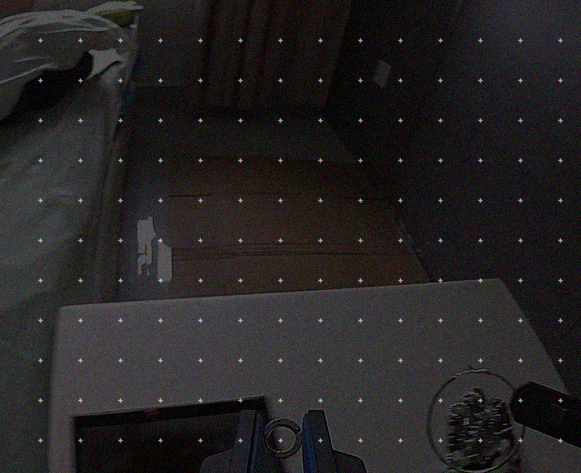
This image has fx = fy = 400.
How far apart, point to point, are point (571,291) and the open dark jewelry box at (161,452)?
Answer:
About 0.741 meters
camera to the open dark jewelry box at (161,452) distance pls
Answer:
About 0.183 meters
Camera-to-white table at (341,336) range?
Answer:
About 0.302 meters
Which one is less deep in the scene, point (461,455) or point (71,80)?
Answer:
Point (461,455)
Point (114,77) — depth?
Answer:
About 0.725 meters
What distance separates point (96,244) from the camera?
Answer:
About 0.562 meters
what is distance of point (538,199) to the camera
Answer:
About 0.699 meters
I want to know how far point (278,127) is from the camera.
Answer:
About 1.593 meters
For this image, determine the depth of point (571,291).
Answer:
About 0.612 meters
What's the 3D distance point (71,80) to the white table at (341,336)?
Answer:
About 0.622 meters
